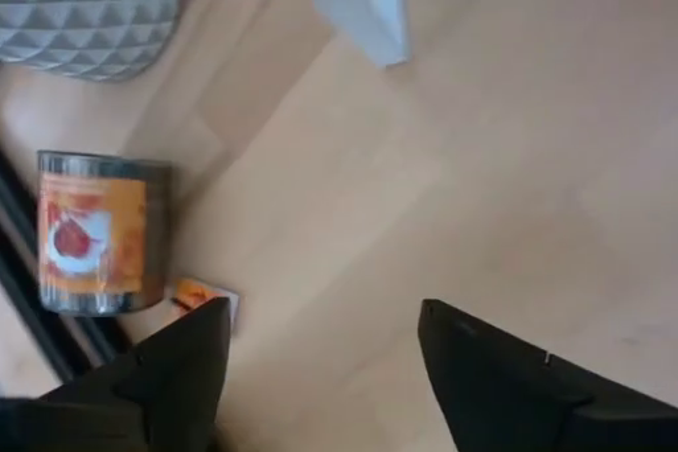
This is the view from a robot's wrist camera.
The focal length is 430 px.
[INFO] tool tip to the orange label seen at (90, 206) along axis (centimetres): 13.7
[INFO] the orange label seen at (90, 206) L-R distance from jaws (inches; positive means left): +4.7
